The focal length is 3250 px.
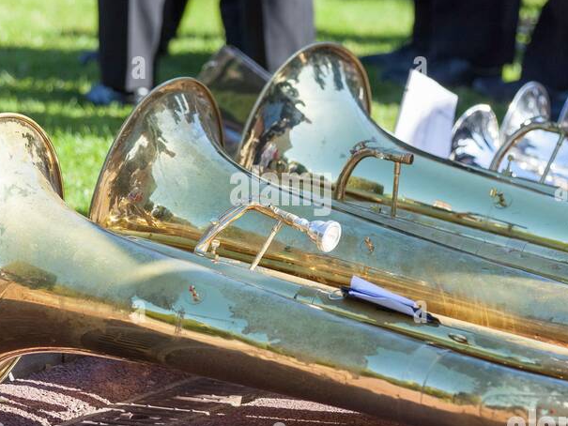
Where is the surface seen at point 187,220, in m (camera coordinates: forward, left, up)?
(7.46, 0.22, -0.02)

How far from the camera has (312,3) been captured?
11404 mm

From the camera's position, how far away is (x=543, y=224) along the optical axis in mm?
8008

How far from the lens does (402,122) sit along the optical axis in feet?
29.6

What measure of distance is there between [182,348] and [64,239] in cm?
36

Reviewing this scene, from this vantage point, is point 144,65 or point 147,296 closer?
point 147,296

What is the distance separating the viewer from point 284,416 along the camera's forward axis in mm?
6943

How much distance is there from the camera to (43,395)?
725 centimetres

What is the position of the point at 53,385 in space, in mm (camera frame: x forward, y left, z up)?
(7388, 523, -392)

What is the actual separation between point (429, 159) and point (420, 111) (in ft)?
2.74

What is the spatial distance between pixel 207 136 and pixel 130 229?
39 cm

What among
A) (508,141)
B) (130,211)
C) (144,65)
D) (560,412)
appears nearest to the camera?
(560,412)

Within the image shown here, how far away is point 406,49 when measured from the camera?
1344 cm

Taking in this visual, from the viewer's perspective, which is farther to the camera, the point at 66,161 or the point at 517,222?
the point at 66,161

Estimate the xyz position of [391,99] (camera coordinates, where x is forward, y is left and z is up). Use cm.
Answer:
(1190, -39, 41)

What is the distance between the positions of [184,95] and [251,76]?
1804mm

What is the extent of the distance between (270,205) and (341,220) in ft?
0.96

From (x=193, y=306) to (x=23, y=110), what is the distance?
5106mm

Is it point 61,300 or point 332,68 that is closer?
point 61,300

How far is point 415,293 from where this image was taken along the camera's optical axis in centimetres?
728

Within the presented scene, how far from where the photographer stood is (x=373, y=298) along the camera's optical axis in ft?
21.4

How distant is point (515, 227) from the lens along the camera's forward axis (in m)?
8.04

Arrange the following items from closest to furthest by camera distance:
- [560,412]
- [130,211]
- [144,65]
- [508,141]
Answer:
[560,412] < [130,211] < [508,141] < [144,65]
